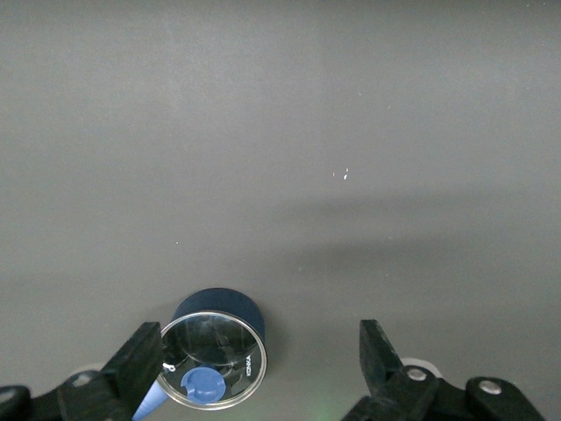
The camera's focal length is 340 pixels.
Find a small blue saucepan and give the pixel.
(x=215, y=342)
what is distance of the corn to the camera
I'd need a view that shows the corn, and this one doesn't.
